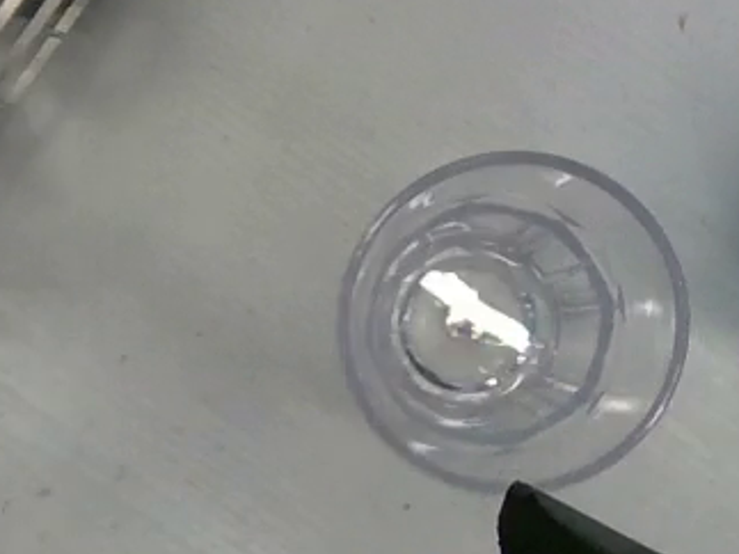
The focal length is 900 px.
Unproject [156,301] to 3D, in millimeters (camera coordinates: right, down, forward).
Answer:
(-75, 8, 312)

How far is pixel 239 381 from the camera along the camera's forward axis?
0.311 meters

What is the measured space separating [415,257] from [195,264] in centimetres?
7.6

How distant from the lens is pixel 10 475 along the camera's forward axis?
12.12 inches

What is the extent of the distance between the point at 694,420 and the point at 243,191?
0.170 metres

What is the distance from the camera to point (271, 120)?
0.316m

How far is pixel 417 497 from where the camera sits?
0.310 metres

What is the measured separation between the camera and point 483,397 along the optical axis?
312 mm

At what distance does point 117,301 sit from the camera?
312 millimetres

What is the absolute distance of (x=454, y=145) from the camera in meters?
0.316

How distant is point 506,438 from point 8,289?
0.601 feet

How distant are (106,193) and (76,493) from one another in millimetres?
108

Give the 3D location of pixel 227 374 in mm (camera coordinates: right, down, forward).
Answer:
(-50, 34, 311)

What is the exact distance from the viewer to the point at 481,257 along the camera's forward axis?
0.315m

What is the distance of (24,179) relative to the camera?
313 mm

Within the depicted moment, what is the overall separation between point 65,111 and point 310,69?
0.088 metres

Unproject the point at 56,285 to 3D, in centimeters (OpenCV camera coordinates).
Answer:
(-11.2, 0.2, 31.2)

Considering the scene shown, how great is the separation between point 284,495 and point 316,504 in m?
0.012
